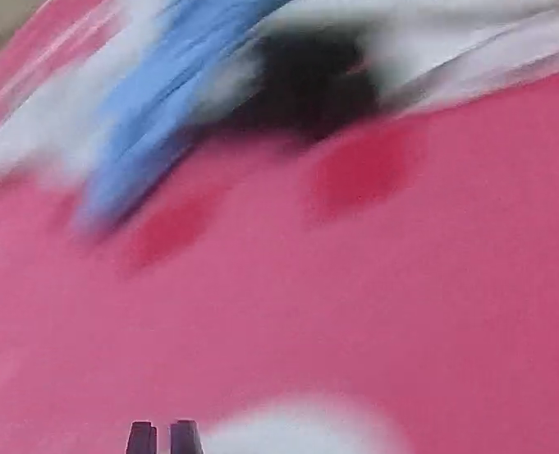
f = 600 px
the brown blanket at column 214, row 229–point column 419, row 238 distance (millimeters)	not found
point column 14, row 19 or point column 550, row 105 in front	point column 550, row 105
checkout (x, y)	not in frame
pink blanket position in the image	column 414, row 318
